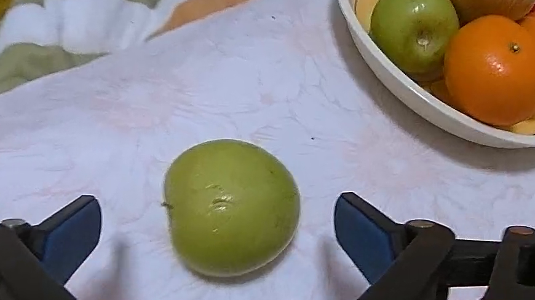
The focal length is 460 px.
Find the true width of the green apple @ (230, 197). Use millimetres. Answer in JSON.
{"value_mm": 51}
